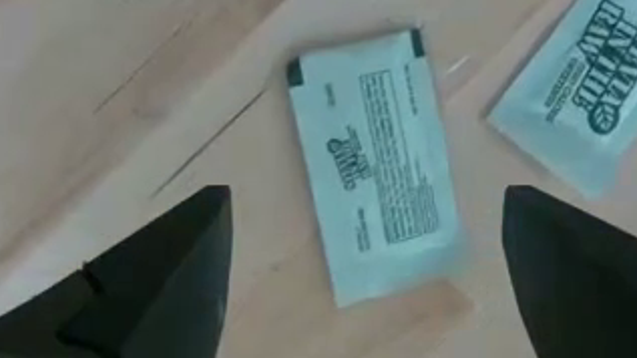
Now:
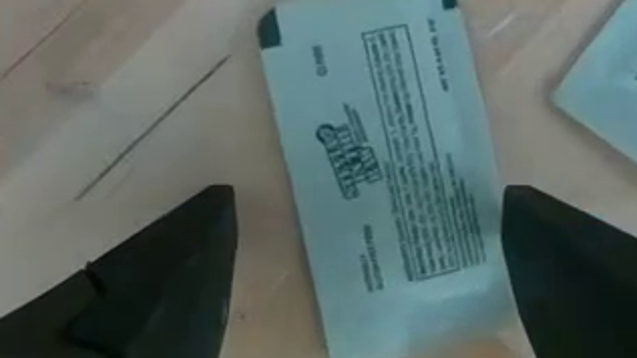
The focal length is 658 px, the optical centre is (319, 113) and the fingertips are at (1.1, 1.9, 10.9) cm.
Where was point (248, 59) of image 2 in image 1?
[279, 93]
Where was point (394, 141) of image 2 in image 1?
[380, 150]
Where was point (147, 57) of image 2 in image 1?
[206, 91]
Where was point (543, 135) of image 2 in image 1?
[481, 144]
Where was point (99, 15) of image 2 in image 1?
[170, 60]
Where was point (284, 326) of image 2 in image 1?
[304, 276]
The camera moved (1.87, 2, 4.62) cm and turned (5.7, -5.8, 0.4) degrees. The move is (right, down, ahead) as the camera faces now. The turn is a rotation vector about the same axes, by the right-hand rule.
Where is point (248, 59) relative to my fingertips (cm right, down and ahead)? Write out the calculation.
In image 1: (279, 93)
Lens distortion: small
With the camera's turn undone = (279, 93) rotated by (-5.7, 5.8, -0.4) degrees = (346, 159)
Disparity in y = 159 − 59 = 100 px
Pixels from centre = 159 − 113 = 46 px
Depth = (focal length × move down − pixels from centre × move ahead) / disparity = (658 × 2 − 46 × 4.62) / 100 = (1316 − 212.52) / 100 = 1103.48 / 100 = 11.0 cm
Right of the camera = (x − centre x) × depth / focal length = (248 − 319) × 11.0 / 658 = -1.2 cm
Down from the camera = (y − centre y) × depth / focal length = (59 − 113) × 11.0 / 658 = -0.9 cm
From the fingertips = (right, down, depth) − fingertips = (-1.2, -0.9, 11.0) − (1.1, 1.9, 10.9) = (-2.3, -2.8, 0.1) cm
Between the fingers? no
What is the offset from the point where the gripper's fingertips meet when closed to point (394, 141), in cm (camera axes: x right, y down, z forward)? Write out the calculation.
In image 1: (380, 150)
Lens distortion: small
With the camera's turn undone = (380, 150) rotated by (-5.7, 5.8, -0.4) degrees = (450, 217)
Disparity in y = 217 − 141 = 76 px
Pixels from centre = 217 − 113 = 104 px
Depth = (focal length × move down − pixels from centre × move ahead) / disparity = (658 × 2 − 104 × 4.62) / 76 = (1316 − 480.48) / 76 = 835.52 / 76 = 11.0 cm
Right of the camera = (x − centre x) × depth / focal length = (394 − 319) × 11.0 / 658 = 1.3 cm
Down from the camera = (y − centre y) × depth / focal length = (141 − 113) × 11.0 / 658 = 0.5 cm
From the fingertips = (right, down, depth) − fingertips = (1.3, 0.5, 11.0) − (1.1, 1.9, 10.9) = (0.2, -1.4, 0.1) cm
Between the fingers? maybe
